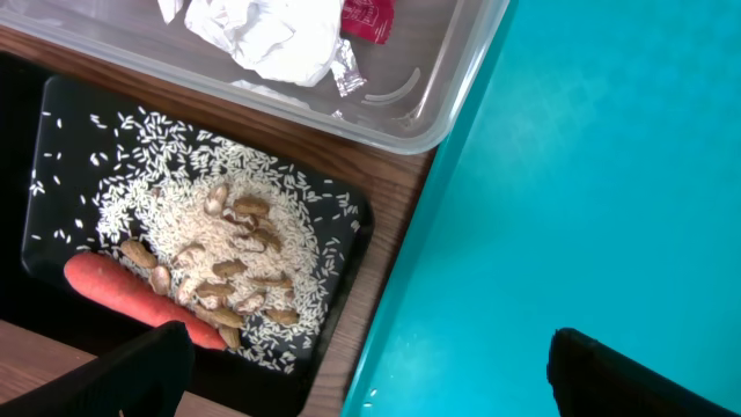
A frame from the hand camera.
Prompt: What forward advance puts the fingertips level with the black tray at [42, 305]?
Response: 16 centimeters

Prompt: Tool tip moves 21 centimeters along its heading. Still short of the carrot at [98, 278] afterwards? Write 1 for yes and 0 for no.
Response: 0

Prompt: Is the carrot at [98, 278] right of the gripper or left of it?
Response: Left

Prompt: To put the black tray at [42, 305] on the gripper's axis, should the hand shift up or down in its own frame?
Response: Down

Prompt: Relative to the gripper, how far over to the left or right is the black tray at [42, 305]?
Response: 27 centimeters to the left

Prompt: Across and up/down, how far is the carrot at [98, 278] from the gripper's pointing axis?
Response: 20 centimeters to the left / 10 centimeters down

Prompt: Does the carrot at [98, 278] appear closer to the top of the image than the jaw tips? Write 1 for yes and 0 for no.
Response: 1

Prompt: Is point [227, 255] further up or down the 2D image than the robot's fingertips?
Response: Up

